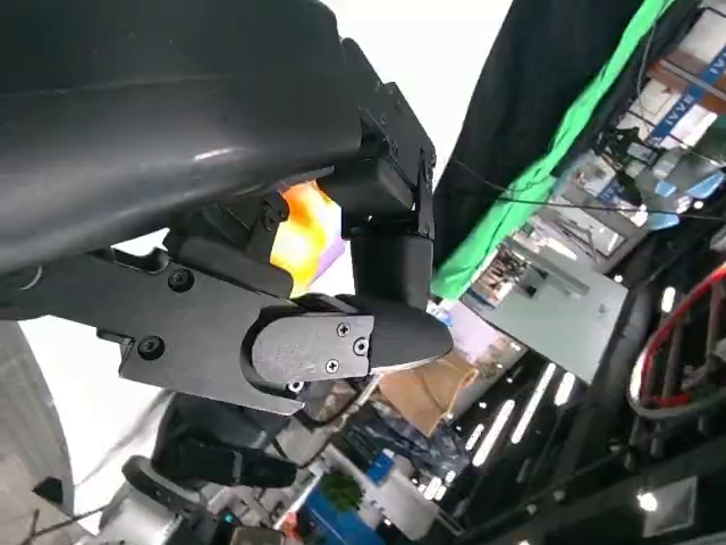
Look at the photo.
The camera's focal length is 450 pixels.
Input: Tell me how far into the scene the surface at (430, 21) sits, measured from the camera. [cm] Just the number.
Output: 35.5
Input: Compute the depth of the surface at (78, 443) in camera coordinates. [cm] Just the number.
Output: 31.7
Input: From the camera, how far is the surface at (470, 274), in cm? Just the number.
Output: 103.4
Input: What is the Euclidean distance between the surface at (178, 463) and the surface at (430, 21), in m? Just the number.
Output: 0.404
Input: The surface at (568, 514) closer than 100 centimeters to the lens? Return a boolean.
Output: False
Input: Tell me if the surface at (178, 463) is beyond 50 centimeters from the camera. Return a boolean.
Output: False
